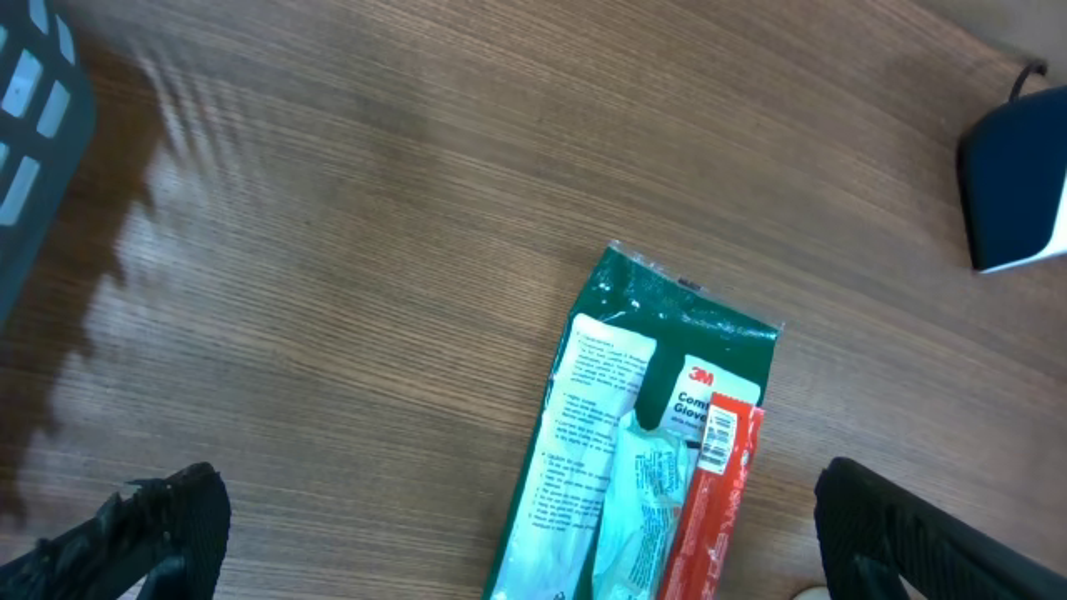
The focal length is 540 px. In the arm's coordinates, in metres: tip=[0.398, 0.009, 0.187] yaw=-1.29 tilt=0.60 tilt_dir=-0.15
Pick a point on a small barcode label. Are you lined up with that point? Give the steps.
Small barcode label: at (721, 430)
Where the gripper would land if lowered straight down: (429, 393)
Offset right in the image ≈ 0.145 m
Offset up in the image ≈ -0.018 m
Image right, in the arm's axes = (cos(yaw), sin(yaw)) = (cos(-1.29), sin(-1.29)) = (0.277, -0.961)
Image up, in the arm's axes = (-sin(yaw), cos(yaw)) = (0.961, 0.277)
Move = offset right × image right + offset up × image up = 0.145 × (0.277, -0.961) + (-0.018) × (0.961, 0.277) = (0.023, -0.144) m
Target = tip + move = (0.398, 0.009) + (0.023, -0.144) = (0.421, -0.135) m
Length of the move = √(0.023² + (-0.144)²) = 0.146 m
Lined up (within 0.02 m)? 0.146 ≥ 0.02, so no
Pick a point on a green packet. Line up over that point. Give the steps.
Green packet: at (661, 347)
Where the gripper would land if lowered straight down: (429, 393)
Offset right in the image ≈ 0.130 m
Offset up in the image ≈ 0.025 m
Image right, in the arm's axes = (cos(yaw), sin(yaw)) = (cos(-1.29), sin(-1.29)) = (0.277, -0.961)
Image up, in the arm's axes = (-sin(yaw), cos(yaw)) = (0.961, 0.277)
Move = offset right × image right + offset up × image up = 0.130 × (0.277, -0.961) + 0.025 × (0.961, 0.277) = (0.060, -0.118) m
Target = tip + move = (0.398, 0.009) + (0.060, -0.118) = (0.458, -0.109) m
Length of the move = √(0.060² + (-0.118)²) = 0.132 m
Lined up before the move (within 0.02 m)? 0.132 ≥ 0.02, so no
